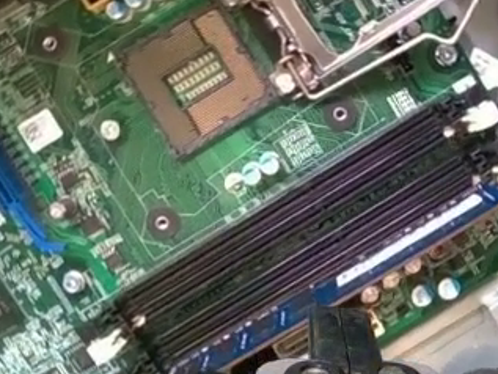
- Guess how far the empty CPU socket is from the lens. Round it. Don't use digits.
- Nine inches.
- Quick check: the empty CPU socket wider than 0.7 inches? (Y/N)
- Y.
